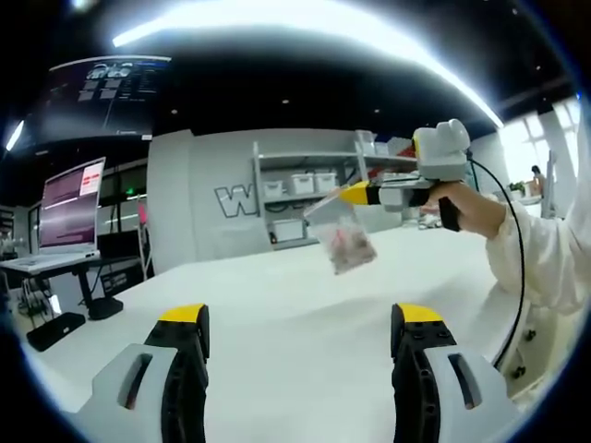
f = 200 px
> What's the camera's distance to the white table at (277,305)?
0.3 metres.
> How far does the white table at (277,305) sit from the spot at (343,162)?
3.1 metres.
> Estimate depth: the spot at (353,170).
3.4 metres.
